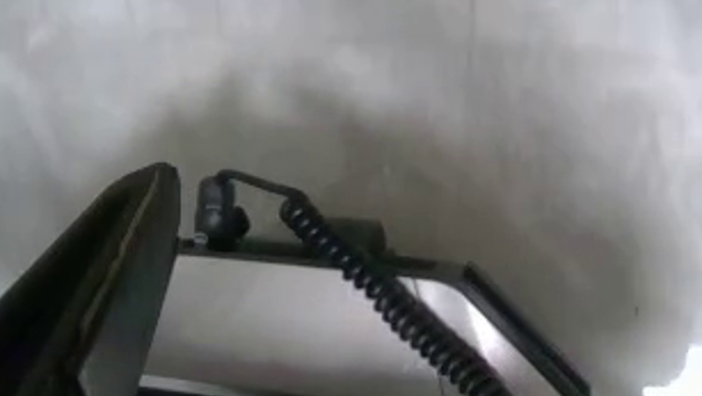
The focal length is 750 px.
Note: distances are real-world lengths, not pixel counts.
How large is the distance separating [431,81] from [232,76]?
0.19 m

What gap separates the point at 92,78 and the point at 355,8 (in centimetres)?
27.9

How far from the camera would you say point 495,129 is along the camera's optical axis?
0.66m

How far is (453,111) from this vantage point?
66.2 cm

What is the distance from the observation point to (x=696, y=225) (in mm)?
620

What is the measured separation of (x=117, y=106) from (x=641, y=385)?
57.1 cm

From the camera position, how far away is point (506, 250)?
2.208 feet

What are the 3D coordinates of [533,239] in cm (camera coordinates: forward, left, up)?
(66.2, -16.6, -3.7)

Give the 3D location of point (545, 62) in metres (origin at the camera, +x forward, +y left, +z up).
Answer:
(0.633, -0.168, 0.116)

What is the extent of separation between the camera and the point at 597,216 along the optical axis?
641 millimetres

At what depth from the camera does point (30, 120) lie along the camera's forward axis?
2.600ft

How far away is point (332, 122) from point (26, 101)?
0.33 meters

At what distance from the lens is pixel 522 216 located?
0.66m

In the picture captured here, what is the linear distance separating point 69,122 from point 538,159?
468 millimetres

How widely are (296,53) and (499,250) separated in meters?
0.26

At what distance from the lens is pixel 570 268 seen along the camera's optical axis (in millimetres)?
660

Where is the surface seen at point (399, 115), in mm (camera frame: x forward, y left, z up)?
(678, -45, 74)

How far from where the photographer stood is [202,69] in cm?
72.8
